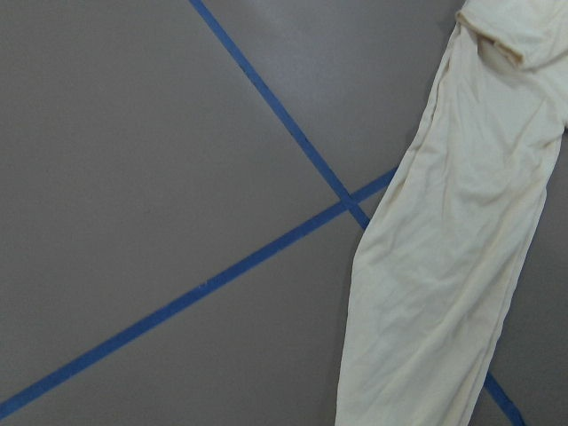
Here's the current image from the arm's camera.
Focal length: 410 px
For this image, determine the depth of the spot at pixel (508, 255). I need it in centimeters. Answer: 28.3 cm
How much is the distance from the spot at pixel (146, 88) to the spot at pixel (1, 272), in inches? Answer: 6.6 in
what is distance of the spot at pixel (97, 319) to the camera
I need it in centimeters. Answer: 26.7 cm
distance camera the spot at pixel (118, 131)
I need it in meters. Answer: 0.310 m
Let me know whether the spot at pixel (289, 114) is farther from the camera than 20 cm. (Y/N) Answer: Y
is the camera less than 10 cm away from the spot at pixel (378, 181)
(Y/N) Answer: N
